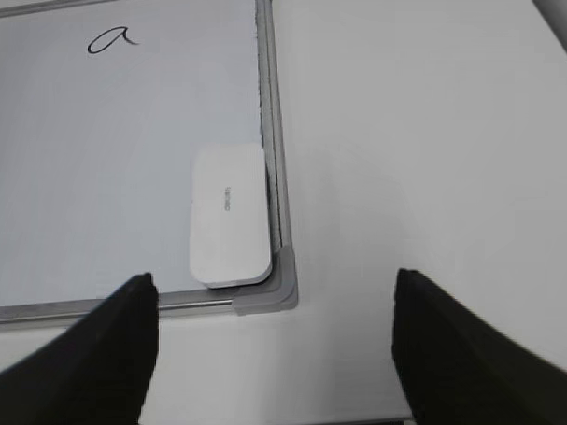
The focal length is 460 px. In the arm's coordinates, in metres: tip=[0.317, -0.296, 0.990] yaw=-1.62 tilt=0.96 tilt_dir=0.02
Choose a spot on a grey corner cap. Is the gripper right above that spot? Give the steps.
Grey corner cap: at (276, 290)
Where the gripper would land: (303, 411)
Gap right in the picture: about -0.016 m
Gap up in the picture: about 0.081 m
Picture right, in the arm's axes = (cos(yaw), sin(yaw)) = (cos(-1.62), sin(-1.62)) = (-0.049, -0.999)
Picture up, in the arm's axes = (-sin(yaw), cos(yaw)) = (0.999, -0.049)
Move = gap right * picture right + gap up * picture up = -0.016 * (-0.049, -0.999) + 0.081 * (0.999, -0.049) = (0.082, 0.012) m
Target = tip + move = (0.317, -0.296) + (0.082, 0.012) = (0.399, -0.284) m
Length of the move = sqrt(0.082^2 + 0.012^2) = 0.083 m
Lined up (within 0.02 m)? 0.083 >= 0.02, so no
